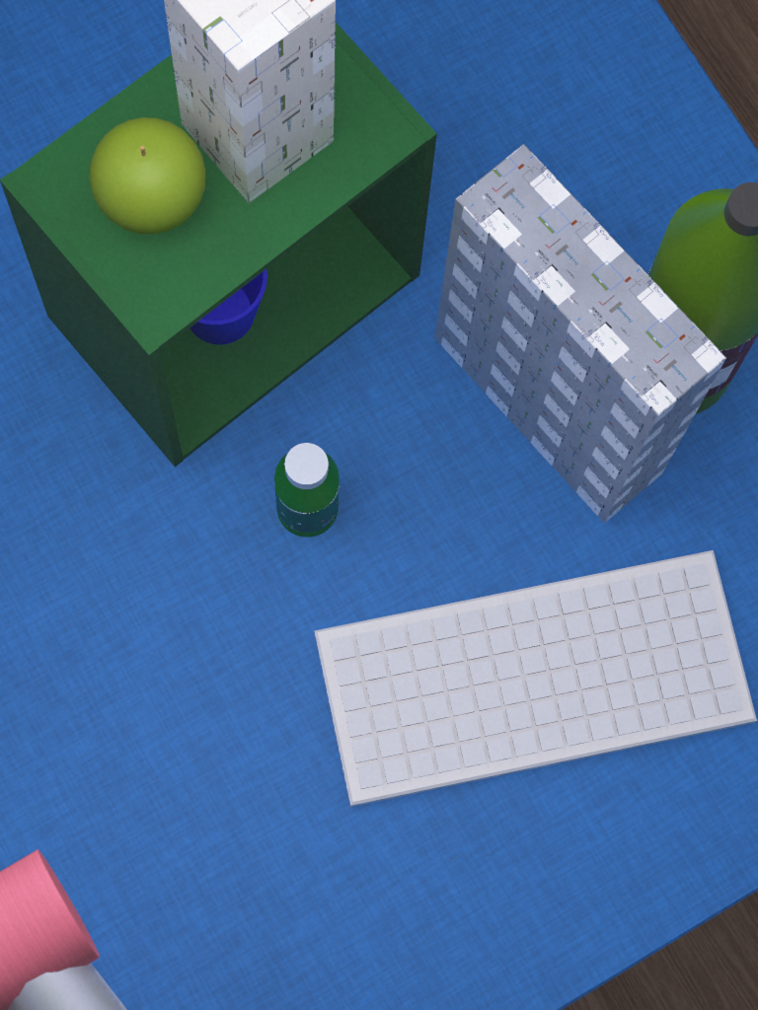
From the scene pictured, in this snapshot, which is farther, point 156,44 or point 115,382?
point 156,44

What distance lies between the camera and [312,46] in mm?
1294

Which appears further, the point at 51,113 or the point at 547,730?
the point at 51,113

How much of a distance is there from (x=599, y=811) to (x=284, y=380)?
0.40 m

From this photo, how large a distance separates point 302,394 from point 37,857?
2.291 feet

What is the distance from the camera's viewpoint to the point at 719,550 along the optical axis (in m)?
1.66

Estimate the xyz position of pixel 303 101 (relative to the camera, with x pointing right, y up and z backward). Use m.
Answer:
(-0.046, 0.246, -1.354)

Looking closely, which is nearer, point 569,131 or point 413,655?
point 413,655

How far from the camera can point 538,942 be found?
1.58 m

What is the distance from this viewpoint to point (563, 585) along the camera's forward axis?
5.352 ft

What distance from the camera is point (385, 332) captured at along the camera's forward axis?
169.3 cm

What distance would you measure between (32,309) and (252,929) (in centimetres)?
49.6

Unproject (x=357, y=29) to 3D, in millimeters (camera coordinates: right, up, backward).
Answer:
(-17, 377, -1757)

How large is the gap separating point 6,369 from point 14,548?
0.14 meters

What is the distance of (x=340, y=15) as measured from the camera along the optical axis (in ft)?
5.77

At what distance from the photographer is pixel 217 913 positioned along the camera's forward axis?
5.177ft

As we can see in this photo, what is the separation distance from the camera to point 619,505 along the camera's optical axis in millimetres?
1634
